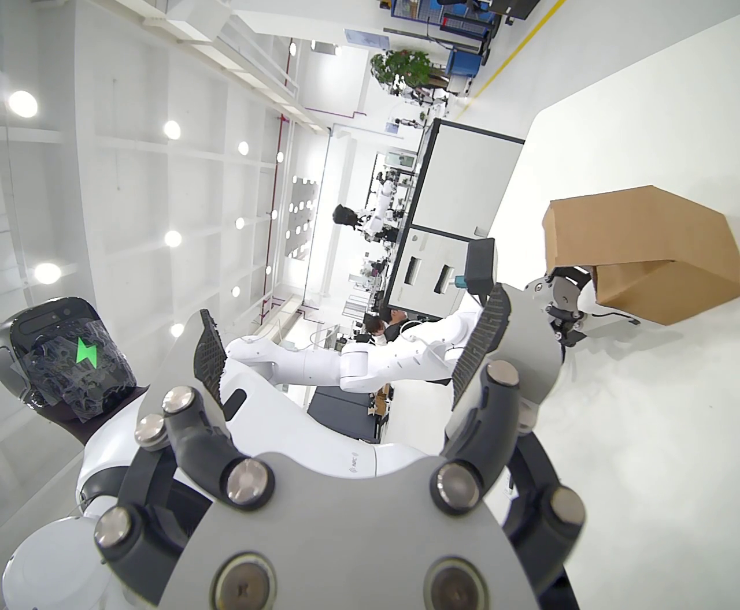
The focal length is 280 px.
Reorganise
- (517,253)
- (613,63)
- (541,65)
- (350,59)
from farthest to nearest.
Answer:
(350,59)
(541,65)
(613,63)
(517,253)

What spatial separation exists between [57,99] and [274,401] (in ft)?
14.055

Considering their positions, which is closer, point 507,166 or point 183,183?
point 507,166

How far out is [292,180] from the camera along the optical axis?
6453 mm

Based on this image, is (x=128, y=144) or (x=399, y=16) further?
(x=399, y=16)

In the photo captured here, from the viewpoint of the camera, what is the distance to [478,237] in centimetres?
106.9

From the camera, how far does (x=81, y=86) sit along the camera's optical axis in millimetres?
2795

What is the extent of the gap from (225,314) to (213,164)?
2.936m

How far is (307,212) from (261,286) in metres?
2.115

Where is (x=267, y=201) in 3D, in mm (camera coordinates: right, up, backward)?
(-1990, 2125, -6313)

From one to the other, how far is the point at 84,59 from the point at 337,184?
14.589 ft

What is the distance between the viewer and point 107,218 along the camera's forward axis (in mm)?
3465

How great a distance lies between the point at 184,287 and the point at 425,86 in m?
5.717

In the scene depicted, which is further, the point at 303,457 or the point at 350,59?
the point at 350,59

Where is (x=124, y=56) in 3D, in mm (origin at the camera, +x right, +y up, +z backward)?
(-2813, 2960, -3149)

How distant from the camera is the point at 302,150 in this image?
6.392m

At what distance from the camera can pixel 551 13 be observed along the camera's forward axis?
6.814 feet

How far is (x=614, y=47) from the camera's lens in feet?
4.136

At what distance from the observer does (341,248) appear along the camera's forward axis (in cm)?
629.9

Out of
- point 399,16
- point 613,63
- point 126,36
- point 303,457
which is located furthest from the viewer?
point 399,16

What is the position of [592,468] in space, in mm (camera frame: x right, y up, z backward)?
(269, -194, -285)

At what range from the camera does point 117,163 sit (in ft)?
11.236

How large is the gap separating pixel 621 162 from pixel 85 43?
481.5cm
